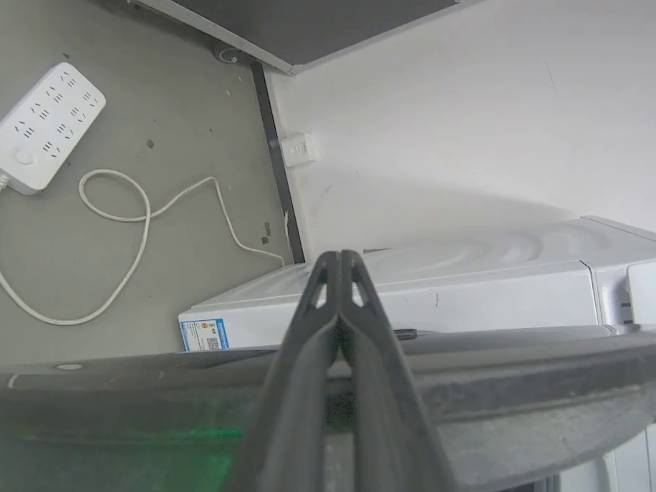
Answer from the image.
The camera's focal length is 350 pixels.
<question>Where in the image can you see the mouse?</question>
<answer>There isn't a mouse in this view.</answer>
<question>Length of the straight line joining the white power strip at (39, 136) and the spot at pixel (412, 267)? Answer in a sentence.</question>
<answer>It comes to 66.6 centimeters.</answer>
